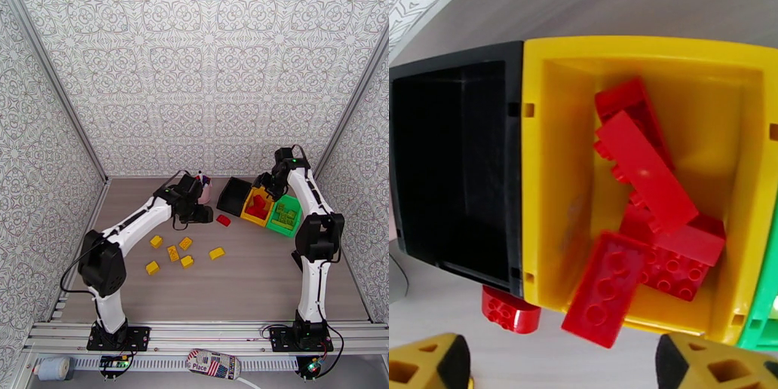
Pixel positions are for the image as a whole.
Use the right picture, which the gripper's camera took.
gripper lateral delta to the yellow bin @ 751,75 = Right: 7.9 centimeters.
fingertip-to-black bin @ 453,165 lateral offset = Left: 9.9 centimeters.
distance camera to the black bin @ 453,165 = 25.8 centimeters.
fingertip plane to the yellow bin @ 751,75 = 6.8 centimeters.
